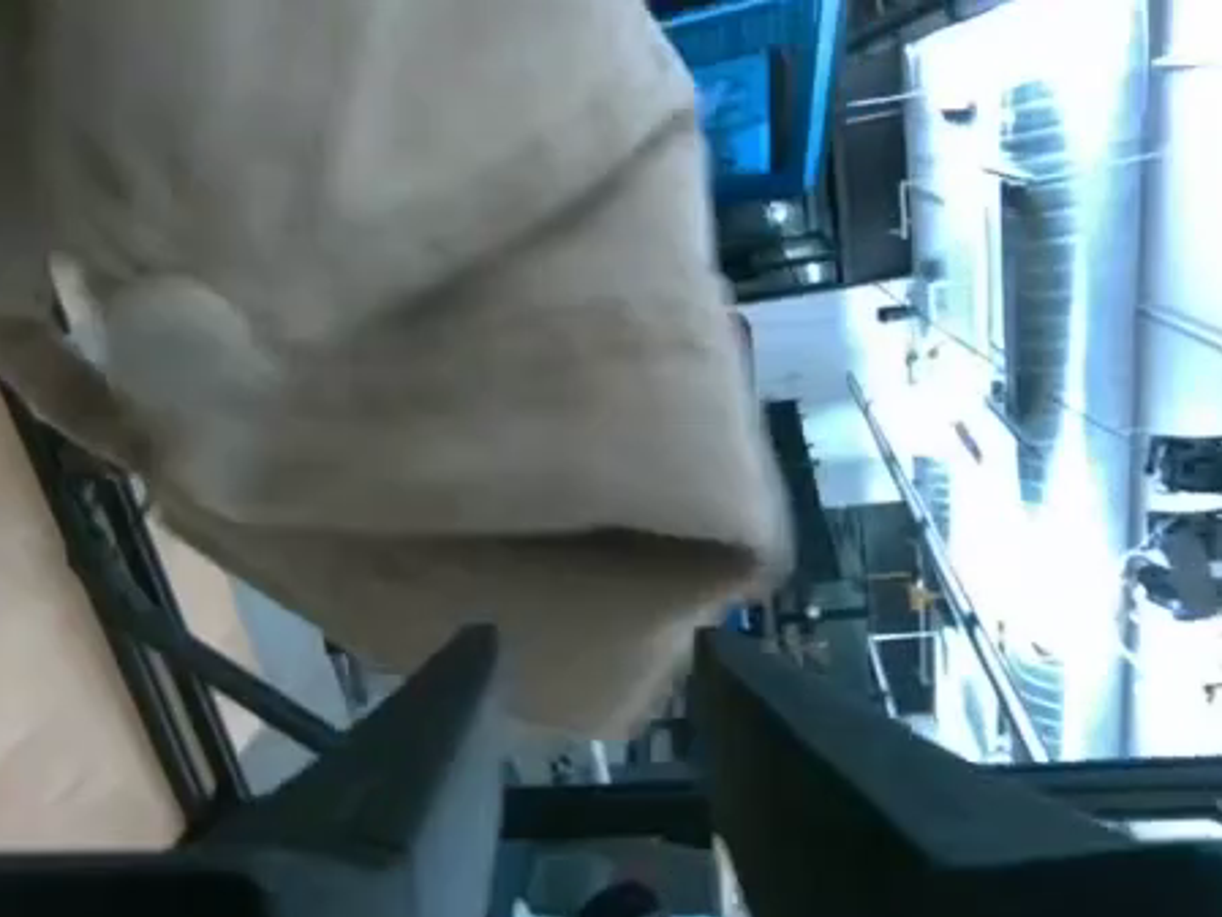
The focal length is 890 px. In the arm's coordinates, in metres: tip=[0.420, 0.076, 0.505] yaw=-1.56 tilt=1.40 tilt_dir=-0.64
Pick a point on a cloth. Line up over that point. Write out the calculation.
Cloth: at (379, 461)
Where the gripper would land: left of the picture
Gap right in the picture ~ -0.002 m
Gap up in the picture ~ 0.033 m
Picture right, in the arm's axes = (cos(yaw), sin(yaw)) = (cos(-1.56), sin(-1.56)) = (0.011, -1.000)
Picture up, in the arm's axes = (-sin(yaw), cos(yaw)) = (1.000, 0.011)
Move = gap right * picture right + gap up * picture up = -0.002 * (0.011, -1.000) + 0.033 * (1.000, 0.011) = (0.033, 0.002) m
Goal = tip + move = (0.420, 0.076) + (0.033, 0.002) = (0.453, 0.078) m
Distance to move = sqrt(0.033**2 + 0.002**2) = 0.033 m
Lined up already (within 0.02 m)? 0.033 >= 0.02, so no
